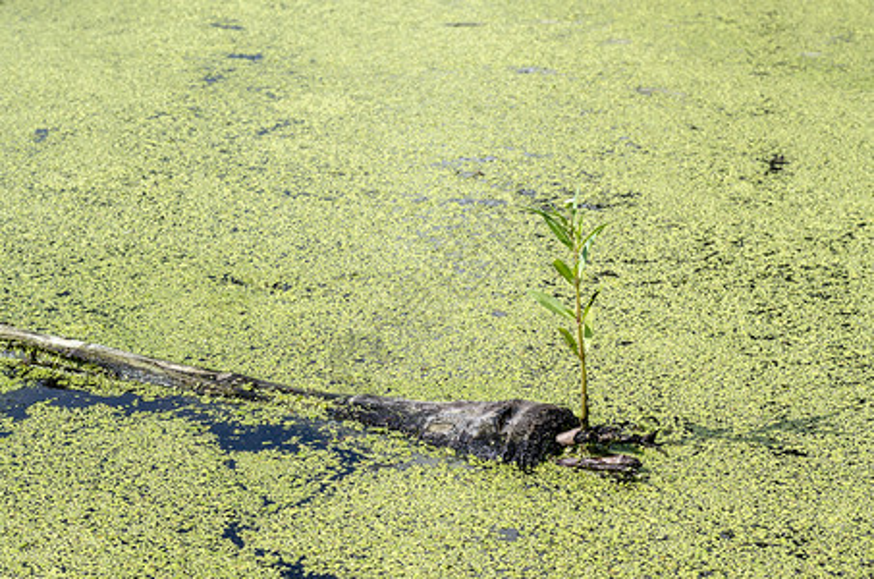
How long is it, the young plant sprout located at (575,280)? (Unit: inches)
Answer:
10.0
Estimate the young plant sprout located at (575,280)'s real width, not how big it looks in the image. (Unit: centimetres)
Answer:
7.6
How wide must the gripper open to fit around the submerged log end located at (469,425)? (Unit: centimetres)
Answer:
5.6
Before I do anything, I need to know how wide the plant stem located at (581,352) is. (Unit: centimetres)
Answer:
0.6
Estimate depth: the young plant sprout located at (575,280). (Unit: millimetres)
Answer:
1660
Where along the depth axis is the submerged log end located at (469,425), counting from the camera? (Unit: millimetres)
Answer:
1647
